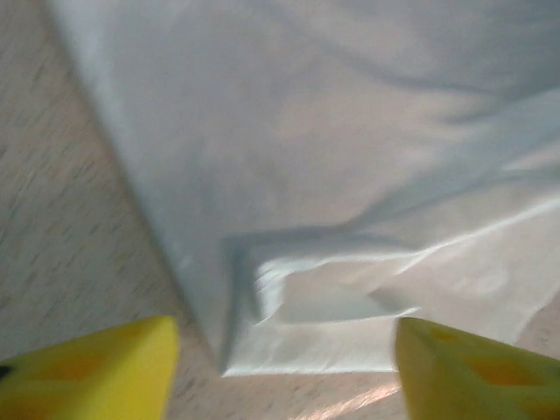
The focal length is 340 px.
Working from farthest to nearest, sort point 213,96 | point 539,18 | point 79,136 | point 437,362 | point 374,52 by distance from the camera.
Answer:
point 539,18 → point 374,52 → point 213,96 → point 79,136 → point 437,362

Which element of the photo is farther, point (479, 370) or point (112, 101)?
point (112, 101)

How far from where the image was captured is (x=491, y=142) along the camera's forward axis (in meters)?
0.265

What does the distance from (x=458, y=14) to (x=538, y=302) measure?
0.789 ft

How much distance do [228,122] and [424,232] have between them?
0.476ft

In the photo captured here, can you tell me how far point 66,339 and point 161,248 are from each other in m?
0.061

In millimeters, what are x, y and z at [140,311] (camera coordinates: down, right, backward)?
(53, -72, -174)

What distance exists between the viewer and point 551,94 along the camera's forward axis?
0.296m

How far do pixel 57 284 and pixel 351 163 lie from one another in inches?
7.16

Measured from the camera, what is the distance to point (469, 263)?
0.233 metres

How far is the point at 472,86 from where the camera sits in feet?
0.897

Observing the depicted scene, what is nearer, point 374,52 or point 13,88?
point 13,88

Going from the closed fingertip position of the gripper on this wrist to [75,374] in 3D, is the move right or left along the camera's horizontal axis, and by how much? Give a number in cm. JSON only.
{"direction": "left", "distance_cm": 4.5}

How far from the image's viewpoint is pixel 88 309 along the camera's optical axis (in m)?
0.169

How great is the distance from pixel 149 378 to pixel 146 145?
14.7 centimetres

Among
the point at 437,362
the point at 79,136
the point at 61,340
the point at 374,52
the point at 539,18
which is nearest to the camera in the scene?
the point at 437,362

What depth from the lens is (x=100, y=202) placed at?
0.594ft

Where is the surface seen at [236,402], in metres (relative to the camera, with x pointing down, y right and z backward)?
(0.100, -0.023, -0.176)

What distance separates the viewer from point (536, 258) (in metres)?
0.250

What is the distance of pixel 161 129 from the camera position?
0.199 meters

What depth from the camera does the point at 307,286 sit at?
0.199 meters

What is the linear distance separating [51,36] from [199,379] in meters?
0.209

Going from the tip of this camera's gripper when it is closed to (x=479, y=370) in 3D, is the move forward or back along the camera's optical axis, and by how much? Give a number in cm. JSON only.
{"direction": "back", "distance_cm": 2.3}

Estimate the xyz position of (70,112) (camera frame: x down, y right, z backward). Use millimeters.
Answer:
(-54, -116, -187)

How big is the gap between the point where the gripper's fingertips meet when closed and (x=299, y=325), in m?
0.106

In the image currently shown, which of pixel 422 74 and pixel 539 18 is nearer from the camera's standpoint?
pixel 422 74

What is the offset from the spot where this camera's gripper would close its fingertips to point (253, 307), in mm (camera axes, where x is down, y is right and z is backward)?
(20, -16, -96)
